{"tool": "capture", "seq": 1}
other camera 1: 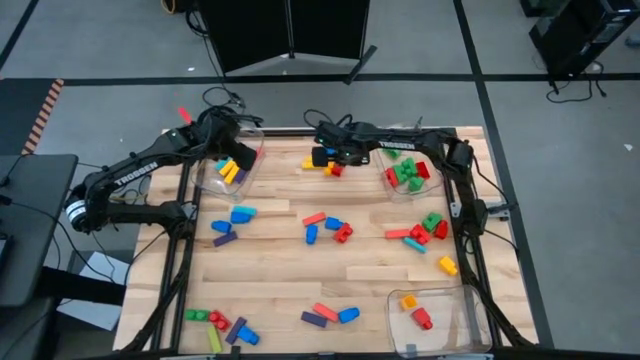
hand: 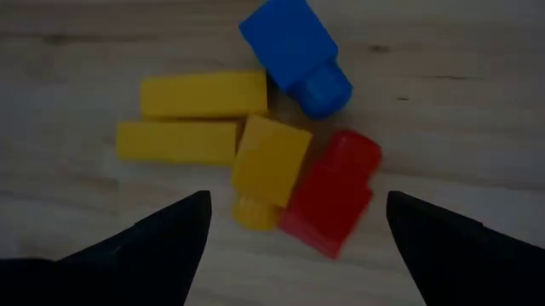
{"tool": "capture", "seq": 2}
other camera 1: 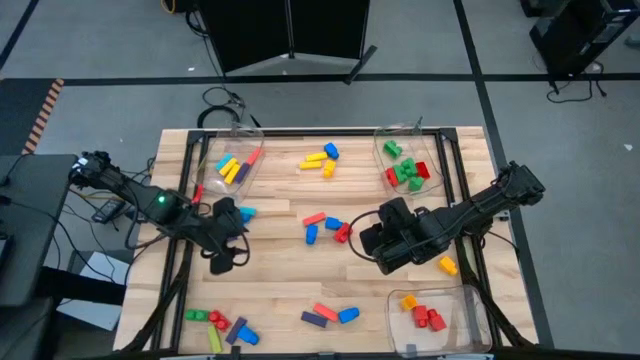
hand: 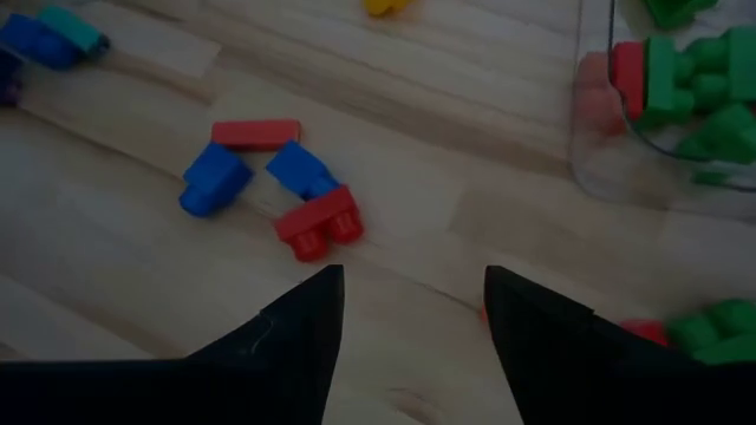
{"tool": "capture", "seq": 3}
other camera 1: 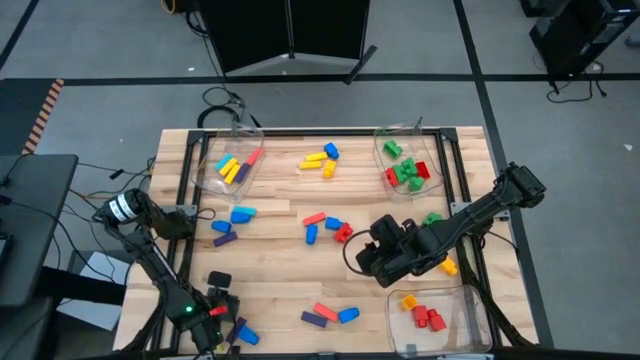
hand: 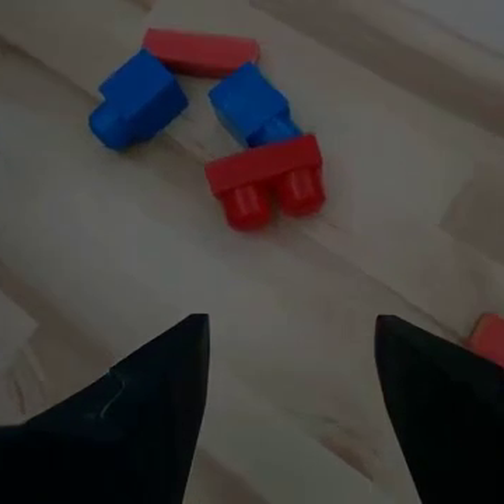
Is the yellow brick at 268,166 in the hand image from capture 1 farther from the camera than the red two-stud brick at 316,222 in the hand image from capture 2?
nope
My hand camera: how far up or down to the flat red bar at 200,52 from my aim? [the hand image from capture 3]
up by 7.4 centimetres
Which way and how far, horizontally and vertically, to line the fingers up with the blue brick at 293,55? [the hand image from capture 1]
left by 0.2 centimetres / up by 5.3 centimetres
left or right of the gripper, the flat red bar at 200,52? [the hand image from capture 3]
left
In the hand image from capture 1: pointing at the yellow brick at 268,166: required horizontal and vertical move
left by 1.4 centimetres / up by 0.3 centimetres
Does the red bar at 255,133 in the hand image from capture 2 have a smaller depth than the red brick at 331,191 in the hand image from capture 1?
nope
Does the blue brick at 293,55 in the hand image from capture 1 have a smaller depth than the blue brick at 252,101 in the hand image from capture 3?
yep
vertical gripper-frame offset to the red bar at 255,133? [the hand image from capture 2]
up by 0.4 centimetres
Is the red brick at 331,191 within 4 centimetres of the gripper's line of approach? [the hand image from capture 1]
yep
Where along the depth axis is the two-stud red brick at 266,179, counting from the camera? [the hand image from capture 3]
25.2 centimetres
